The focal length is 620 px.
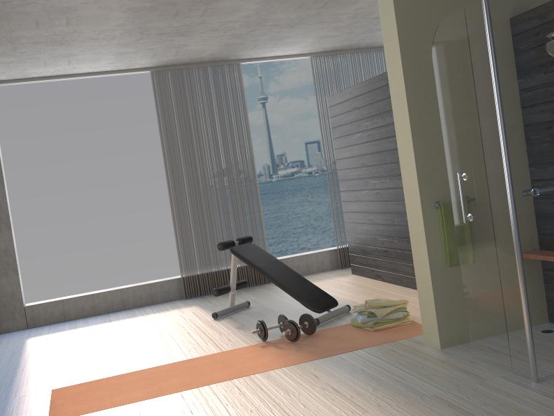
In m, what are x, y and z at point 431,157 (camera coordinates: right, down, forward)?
(1.03, -0.34, 4.15)

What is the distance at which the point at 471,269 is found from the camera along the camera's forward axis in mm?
3758

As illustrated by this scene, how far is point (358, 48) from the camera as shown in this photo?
7.95 m

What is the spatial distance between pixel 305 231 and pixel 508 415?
3426 centimetres

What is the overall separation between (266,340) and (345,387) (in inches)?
54.3

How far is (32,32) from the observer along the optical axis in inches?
198

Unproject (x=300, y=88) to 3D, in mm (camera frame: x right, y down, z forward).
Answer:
(1380, -7055, 36677)

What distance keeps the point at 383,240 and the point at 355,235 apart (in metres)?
0.67

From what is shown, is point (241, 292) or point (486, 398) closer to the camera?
point (486, 398)

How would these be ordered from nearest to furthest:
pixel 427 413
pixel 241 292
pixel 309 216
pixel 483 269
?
1. pixel 427 413
2. pixel 483 269
3. pixel 241 292
4. pixel 309 216

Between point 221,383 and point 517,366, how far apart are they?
5.95 feet

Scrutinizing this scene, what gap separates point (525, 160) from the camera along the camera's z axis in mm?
3358

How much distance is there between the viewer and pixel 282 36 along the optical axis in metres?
6.61

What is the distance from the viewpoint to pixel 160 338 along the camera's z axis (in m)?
5.57

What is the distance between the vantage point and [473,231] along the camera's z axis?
12.1ft

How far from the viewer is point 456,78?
3603mm

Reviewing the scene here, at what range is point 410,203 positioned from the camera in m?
4.25

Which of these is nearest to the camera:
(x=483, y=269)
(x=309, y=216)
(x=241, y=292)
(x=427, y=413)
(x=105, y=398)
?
(x=427, y=413)

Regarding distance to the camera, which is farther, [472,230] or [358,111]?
[358,111]

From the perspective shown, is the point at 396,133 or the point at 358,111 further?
the point at 358,111

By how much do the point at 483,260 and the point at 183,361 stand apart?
7.74 ft

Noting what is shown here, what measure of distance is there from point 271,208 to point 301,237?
8.32 ft

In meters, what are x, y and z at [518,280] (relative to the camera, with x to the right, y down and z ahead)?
(1.29, 0.39, 3.37)
